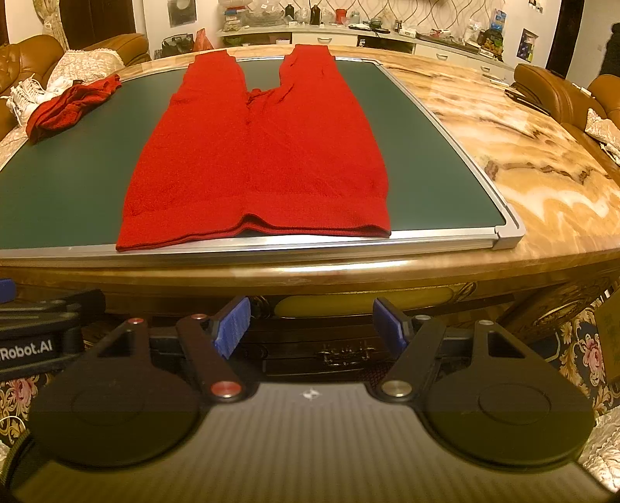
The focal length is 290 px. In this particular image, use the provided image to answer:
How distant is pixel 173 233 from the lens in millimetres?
217

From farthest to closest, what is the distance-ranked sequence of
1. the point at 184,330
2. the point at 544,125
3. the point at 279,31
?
the point at 279,31 → the point at 544,125 → the point at 184,330

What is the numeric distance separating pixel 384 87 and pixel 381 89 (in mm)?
21

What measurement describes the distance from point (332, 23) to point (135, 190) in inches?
89.85

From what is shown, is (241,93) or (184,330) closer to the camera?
(184,330)

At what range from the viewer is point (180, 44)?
5.750ft

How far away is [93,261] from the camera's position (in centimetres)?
20.4

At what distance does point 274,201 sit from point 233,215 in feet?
0.122

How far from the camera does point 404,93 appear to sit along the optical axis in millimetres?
471

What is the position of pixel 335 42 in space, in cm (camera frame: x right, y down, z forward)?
(15.2, -142.0, 176.3)

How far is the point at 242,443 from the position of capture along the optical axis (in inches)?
1.50

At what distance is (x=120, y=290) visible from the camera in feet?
0.720

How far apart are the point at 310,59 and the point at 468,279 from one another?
0.594m

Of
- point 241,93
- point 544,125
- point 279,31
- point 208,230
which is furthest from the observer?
point 279,31

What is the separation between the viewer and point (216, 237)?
0.222 meters

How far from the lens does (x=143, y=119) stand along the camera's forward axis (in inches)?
14.91

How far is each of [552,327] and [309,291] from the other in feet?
2.412

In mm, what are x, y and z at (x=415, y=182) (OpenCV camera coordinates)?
(106, -56, 286)

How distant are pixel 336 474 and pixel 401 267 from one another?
0.215m

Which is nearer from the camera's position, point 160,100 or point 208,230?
point 208,230

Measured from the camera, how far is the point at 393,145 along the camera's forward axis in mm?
333

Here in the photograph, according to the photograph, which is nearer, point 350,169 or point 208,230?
point 208,230

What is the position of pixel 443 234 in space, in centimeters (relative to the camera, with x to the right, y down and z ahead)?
(11.3, -0.2, 23.5)
